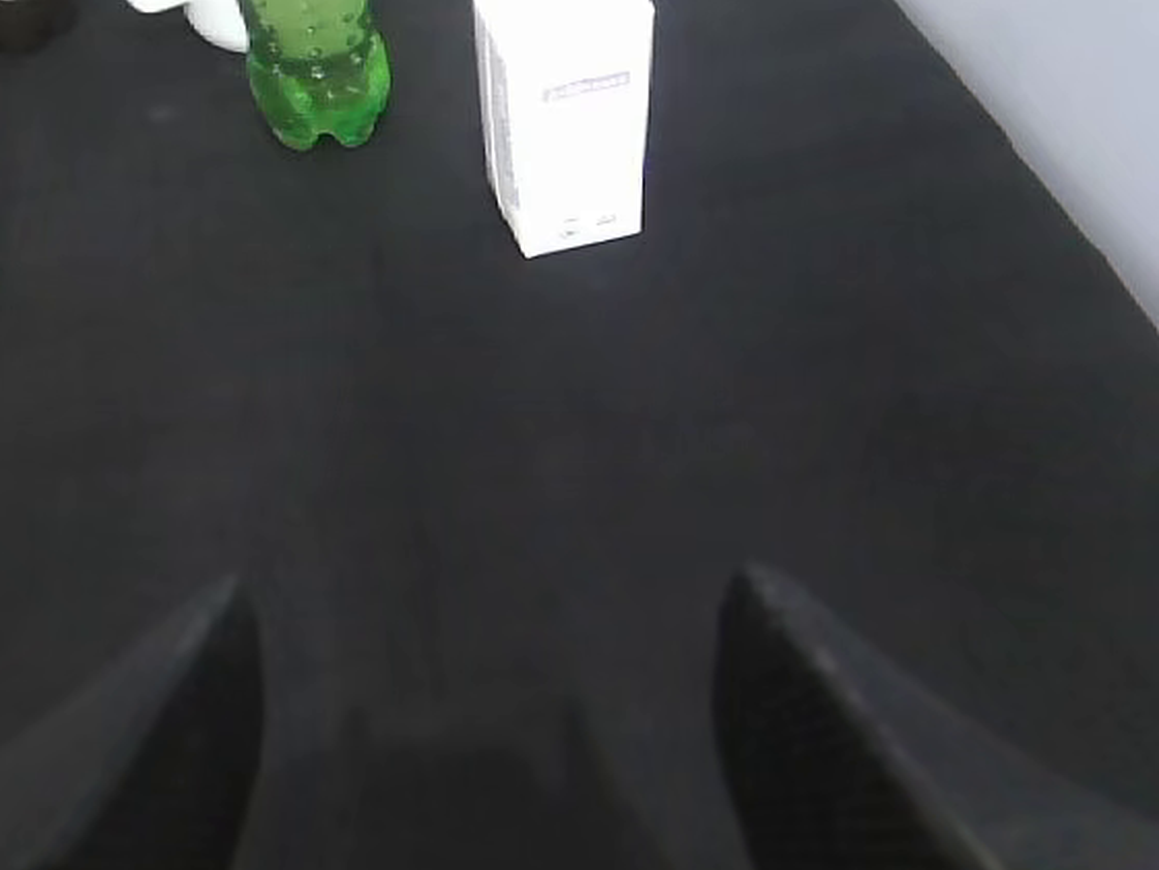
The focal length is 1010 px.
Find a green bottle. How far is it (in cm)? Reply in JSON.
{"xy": [321, 77], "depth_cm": 40.2}
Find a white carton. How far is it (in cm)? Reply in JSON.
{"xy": [565, 46], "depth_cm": 32.2}
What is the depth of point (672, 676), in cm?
28.6
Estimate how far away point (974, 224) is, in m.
0.38
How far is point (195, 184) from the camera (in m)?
0.42
